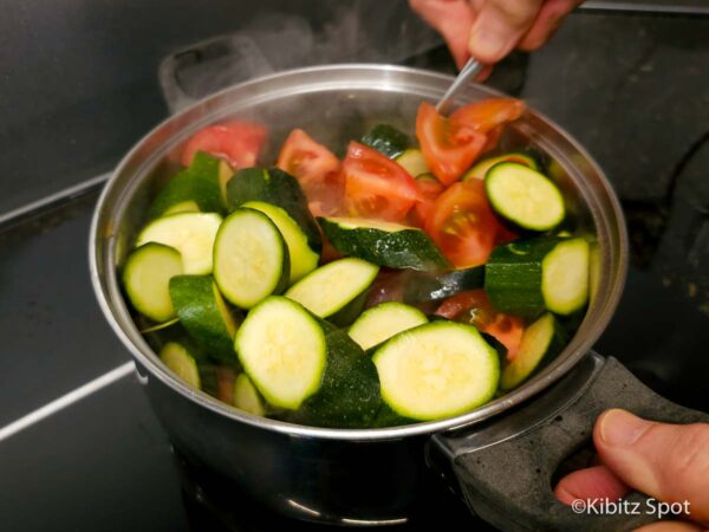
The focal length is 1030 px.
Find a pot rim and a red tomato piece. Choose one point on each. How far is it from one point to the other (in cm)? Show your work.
Pot rim: at (372, 433), depth ≈ 37.6 cm
Red tomato piece: at (485, 318), depth ≈ 47.4 cm
Gap across the image ≈ 6.5 cm
Depth gap = 47.4 - 37.6 = 9.8 cm
Straight-line distance = sqrt(gap across the image^2 + depth gap^2) = sqrt(6.5^2 + 9.8^2) = 11.8 cm
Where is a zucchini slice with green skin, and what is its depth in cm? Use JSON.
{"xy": [383, 242], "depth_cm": 45.3}
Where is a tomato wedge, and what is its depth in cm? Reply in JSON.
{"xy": [313, 173], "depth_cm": 53.4}
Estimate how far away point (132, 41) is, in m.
0.622
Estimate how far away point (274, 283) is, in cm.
44.6
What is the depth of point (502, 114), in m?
0.516
